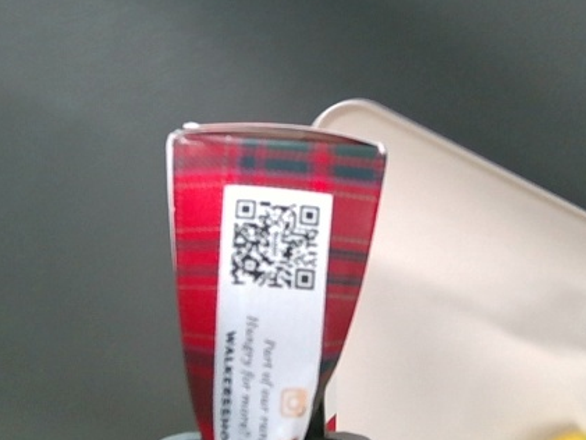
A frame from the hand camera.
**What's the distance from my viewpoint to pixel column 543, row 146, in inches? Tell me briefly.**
From the lens, pixel column 543, row 146 is about 16.7 in away.

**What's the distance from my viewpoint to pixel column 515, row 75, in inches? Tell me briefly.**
From the lens, pixel column 515, row 75 is about 16.4 in away.

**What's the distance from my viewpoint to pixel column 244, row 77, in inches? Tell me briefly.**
From the lens, pixel column 244, row 77 is about 16.0 in away.

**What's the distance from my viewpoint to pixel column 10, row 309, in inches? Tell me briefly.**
From the lens, pixel column 10, row 309 is about 16.4 in away.

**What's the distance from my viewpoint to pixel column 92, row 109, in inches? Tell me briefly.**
From the lens, pixel column 92, row 109 is about 15.9 in away.

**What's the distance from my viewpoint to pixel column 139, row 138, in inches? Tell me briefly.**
From the lens, pixel column 139, row 138 is about 16.1 in away.

